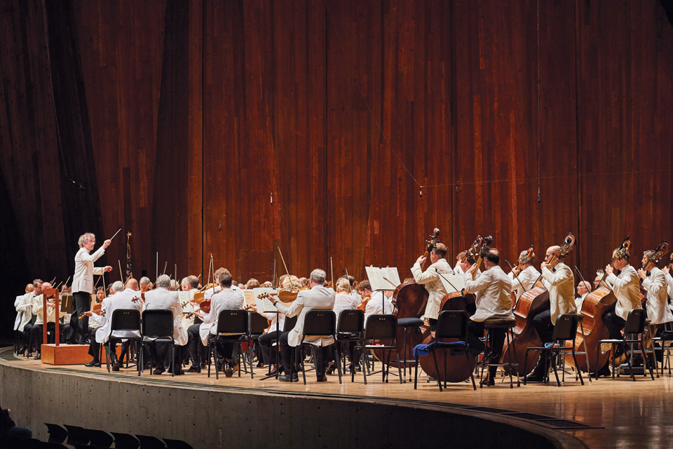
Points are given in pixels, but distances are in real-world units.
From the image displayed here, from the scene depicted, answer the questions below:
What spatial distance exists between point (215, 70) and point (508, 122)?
5645 mm

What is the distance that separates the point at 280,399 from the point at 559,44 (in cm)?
1307

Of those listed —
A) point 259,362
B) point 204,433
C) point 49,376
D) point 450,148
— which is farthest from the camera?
point 450,148

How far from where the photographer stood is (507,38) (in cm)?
2432

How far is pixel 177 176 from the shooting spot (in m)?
27.4

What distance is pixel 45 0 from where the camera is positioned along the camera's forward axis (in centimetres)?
2757

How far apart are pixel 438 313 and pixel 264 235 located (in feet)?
37.5

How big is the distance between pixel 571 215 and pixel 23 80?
34.2 ft

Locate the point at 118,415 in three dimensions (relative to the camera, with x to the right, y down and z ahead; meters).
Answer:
(-1.93, 1.70, 13.94)

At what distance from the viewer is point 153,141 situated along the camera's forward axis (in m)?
27.5

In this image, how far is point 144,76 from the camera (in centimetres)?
2733

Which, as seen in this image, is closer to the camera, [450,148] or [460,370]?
[460,370]

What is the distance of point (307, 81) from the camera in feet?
87.2

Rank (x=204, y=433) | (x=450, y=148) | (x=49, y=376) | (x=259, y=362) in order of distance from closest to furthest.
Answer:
(x=204, y=433) < (x=49, y=376) < (x=259, y=362) < (x=450, y=148)

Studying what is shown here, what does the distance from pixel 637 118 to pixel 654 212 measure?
143 centimetres

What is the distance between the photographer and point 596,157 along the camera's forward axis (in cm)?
2343

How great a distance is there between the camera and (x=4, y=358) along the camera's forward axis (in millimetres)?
20314

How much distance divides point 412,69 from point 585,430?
667 inches

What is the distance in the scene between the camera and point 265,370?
714 inches

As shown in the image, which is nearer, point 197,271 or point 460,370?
point 460,370

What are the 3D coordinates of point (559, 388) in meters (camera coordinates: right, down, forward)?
(1.97, 1.45, 13.92)

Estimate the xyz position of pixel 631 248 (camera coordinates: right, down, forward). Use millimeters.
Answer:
(4293, 342, 22872)
